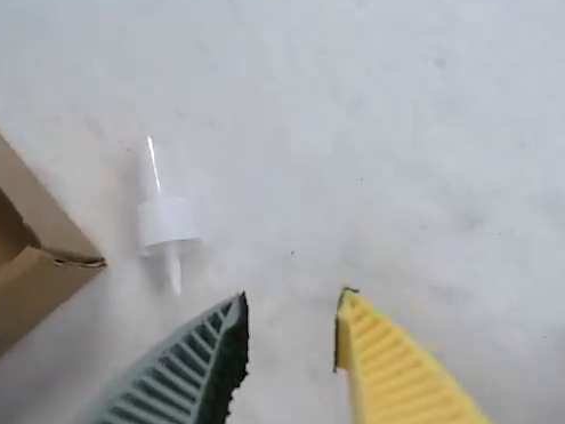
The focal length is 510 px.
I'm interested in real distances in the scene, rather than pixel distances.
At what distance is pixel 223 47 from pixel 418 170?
9.6 cm

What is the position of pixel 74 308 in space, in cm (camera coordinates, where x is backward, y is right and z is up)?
(-19.4, -7.8, -3.6)

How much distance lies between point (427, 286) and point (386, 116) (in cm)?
7.0

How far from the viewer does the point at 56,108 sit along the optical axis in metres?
0.212

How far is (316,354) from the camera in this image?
0.191 meters

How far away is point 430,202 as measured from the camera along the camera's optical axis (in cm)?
20.4

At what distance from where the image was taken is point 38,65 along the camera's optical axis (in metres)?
0.216

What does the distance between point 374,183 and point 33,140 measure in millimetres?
138

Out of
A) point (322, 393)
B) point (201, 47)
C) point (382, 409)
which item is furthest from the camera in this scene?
point (201, 47)

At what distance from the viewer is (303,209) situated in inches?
7.98

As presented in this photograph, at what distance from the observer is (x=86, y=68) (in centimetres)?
21.6

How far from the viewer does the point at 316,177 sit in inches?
8.09

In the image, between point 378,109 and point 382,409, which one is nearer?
point 382,409

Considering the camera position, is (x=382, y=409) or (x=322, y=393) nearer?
(x=382, y=409)

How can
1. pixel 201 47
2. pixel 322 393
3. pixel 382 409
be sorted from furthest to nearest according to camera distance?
pixel 201 47, pixel 322 393, pixel 382 409

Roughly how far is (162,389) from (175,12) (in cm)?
17.5

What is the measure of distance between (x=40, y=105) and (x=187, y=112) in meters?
0.060

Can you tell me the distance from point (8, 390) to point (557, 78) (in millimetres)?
248

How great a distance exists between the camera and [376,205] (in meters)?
0.203

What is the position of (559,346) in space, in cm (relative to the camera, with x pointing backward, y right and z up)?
(-19.3, 10.4, -5.1)

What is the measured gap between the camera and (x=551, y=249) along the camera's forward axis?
0.657ft

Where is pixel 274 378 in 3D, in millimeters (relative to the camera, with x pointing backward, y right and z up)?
(-190, -3, -62)

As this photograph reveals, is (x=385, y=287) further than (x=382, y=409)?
Yes
